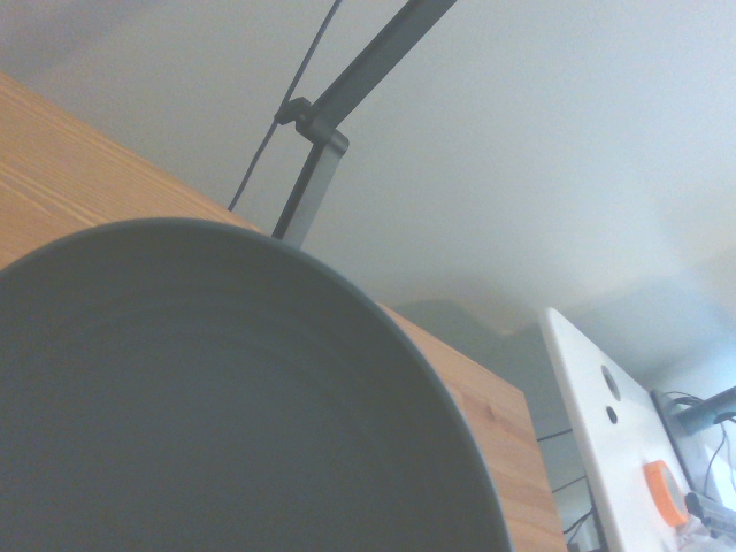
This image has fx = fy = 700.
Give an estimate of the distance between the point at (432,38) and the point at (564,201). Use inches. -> 15.2 inches.
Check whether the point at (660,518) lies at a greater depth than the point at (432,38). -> Yes.
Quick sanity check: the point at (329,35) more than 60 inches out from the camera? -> No.
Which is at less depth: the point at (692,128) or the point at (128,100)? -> The point at (128,100).
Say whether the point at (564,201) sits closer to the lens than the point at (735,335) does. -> Yes.
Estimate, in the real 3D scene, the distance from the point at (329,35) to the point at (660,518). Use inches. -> 36.9 inches.
